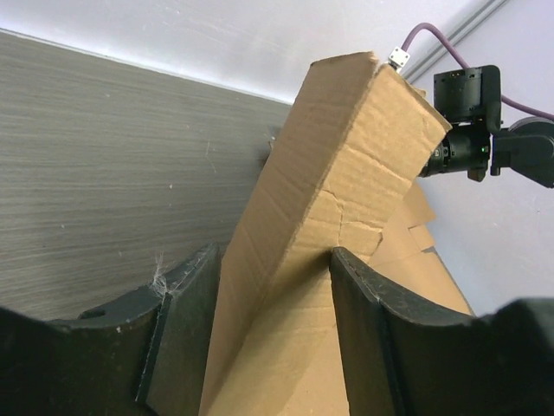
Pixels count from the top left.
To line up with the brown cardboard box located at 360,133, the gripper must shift right.
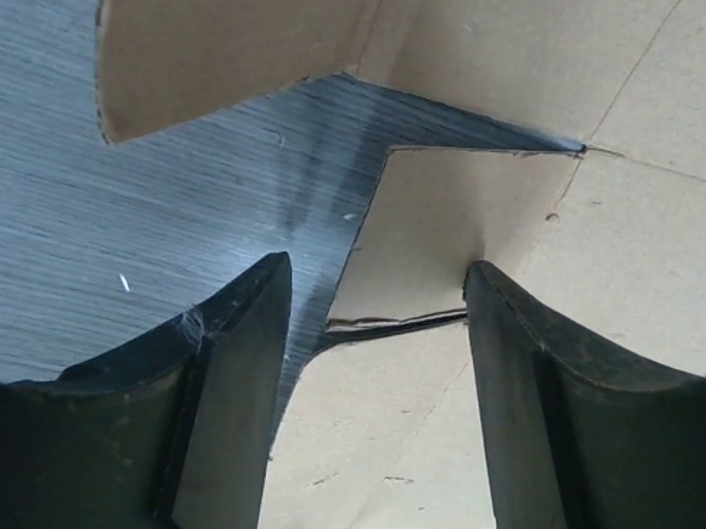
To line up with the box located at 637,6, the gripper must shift right.
